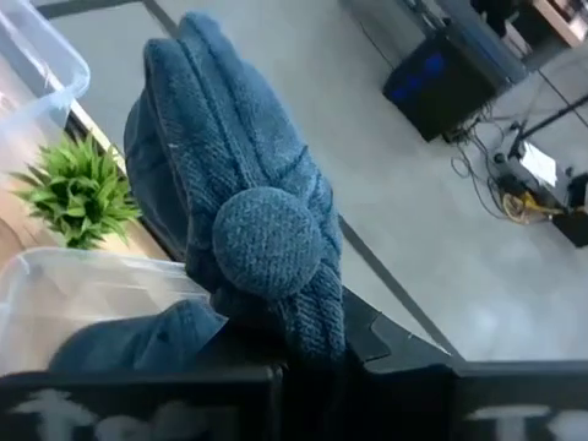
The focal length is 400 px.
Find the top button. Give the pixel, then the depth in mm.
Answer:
[265, 229], 70 mm

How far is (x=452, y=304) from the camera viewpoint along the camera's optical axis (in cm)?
209.7

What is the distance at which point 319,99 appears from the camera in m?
2.234

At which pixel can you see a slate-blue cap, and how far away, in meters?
(239, 210), 0.071 meters

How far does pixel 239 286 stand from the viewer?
7.0 cm

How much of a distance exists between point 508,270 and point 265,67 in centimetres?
184.8

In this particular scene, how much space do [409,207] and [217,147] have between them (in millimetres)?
2272

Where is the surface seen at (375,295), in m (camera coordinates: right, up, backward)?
(0.367, -0.343, -1.855)

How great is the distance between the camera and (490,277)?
2.357 metres

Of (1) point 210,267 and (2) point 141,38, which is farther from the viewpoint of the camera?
(2) point 141,38

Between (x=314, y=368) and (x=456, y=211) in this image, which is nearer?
(x=314, y=368)

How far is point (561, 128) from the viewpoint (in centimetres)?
342.6

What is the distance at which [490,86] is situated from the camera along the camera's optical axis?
7.353 feet

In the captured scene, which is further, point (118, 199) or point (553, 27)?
point (553, 27)

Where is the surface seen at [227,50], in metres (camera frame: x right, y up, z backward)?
(-0.014, 0.035, -0.082)

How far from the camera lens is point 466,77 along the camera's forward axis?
2274 mm

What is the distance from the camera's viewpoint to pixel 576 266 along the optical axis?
2868 mm

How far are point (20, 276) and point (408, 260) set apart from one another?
76.62 inches

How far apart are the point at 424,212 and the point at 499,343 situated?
0.777 m
